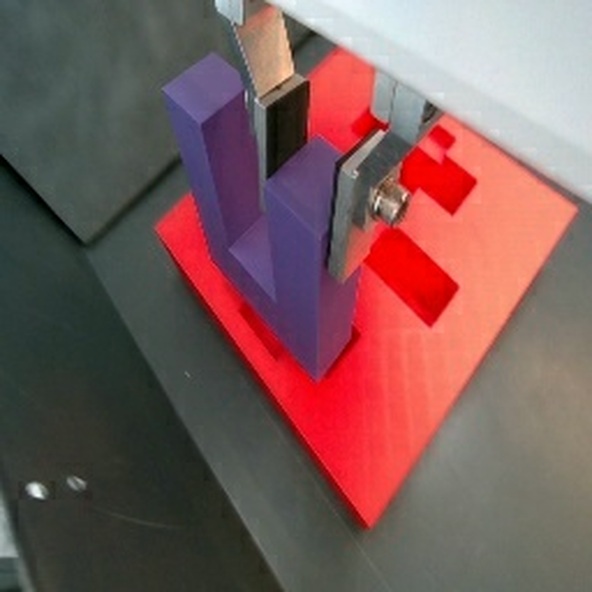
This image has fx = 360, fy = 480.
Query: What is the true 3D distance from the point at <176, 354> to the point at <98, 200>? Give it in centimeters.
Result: 15
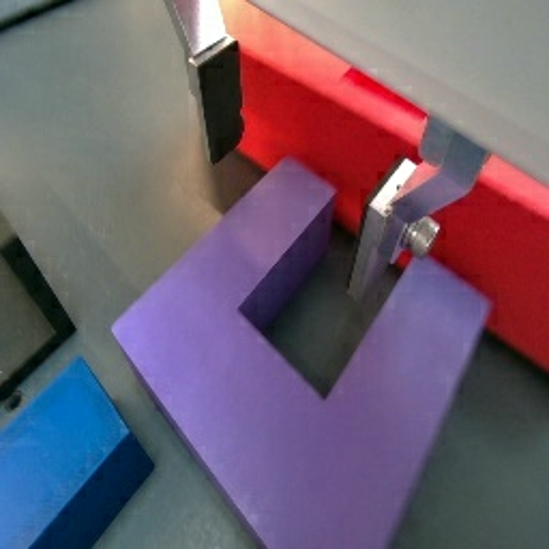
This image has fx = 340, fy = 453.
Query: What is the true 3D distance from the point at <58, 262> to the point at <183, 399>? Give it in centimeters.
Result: 11
